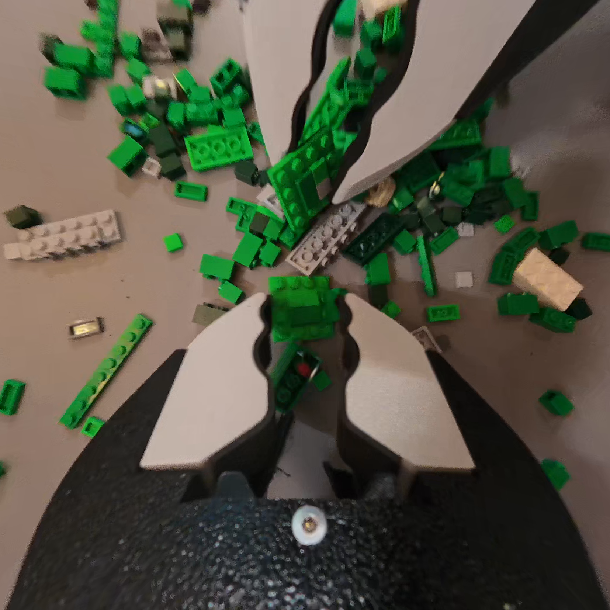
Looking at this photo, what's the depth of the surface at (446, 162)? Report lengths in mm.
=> 163 millimeters
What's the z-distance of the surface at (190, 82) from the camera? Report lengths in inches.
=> 6.3 inches
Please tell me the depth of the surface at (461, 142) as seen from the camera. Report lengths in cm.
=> 16.3 centimeters
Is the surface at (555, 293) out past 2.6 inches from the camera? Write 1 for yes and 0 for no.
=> 1
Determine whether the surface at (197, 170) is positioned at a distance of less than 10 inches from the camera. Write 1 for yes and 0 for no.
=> 1
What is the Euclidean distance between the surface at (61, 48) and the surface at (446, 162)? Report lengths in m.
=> 0.209 meters
